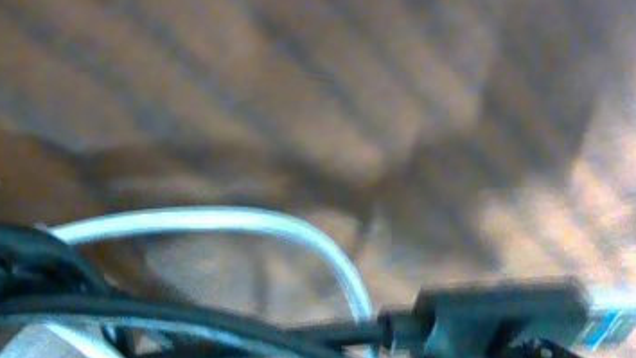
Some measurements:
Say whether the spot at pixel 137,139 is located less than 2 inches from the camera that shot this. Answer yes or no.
No.
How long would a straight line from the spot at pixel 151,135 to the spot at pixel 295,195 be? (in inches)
1.1
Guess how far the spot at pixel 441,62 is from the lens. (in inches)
4.2
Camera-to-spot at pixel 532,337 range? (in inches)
3.9
